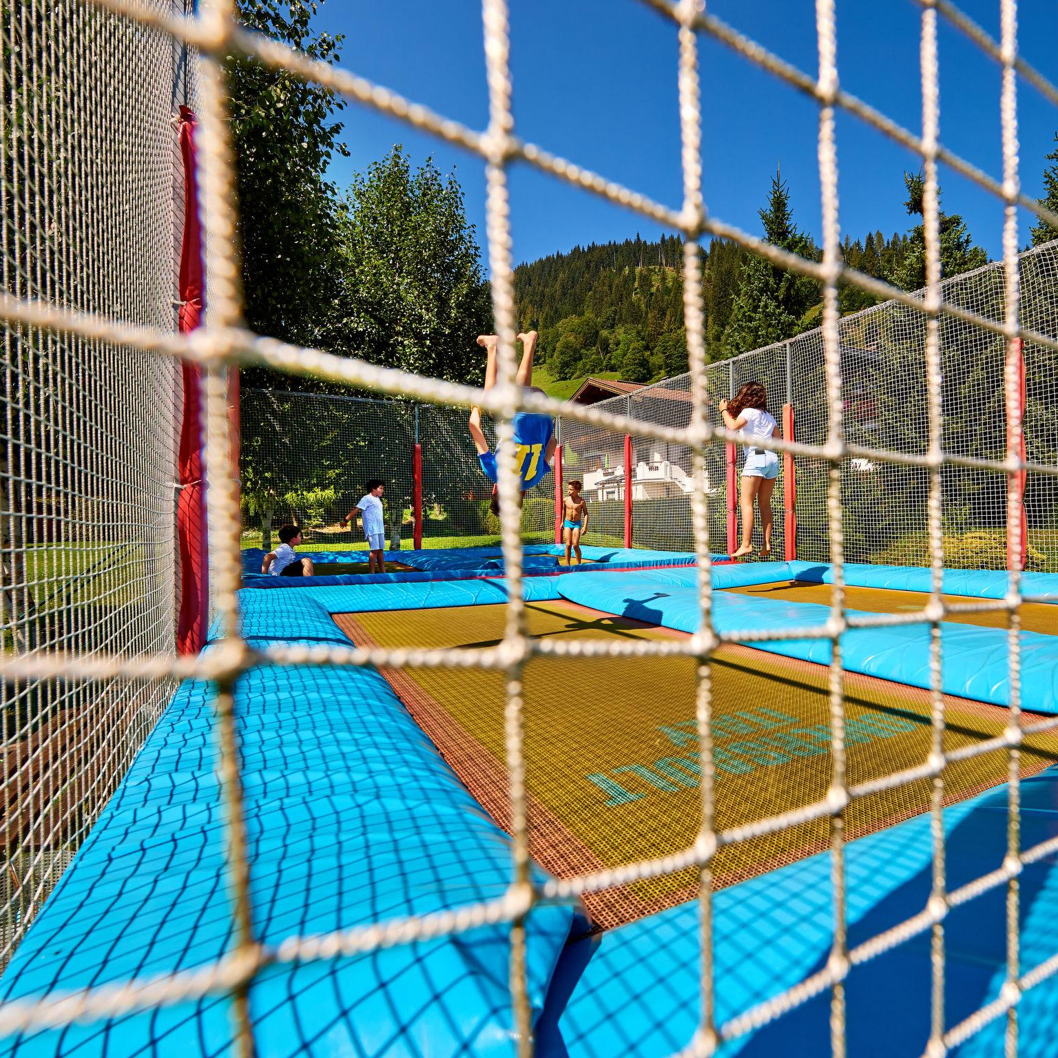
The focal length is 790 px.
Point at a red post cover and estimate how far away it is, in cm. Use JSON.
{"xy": [191, 417], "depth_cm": 341.3}
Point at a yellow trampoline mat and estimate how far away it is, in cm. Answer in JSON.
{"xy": [652, 744], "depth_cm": 269.0}
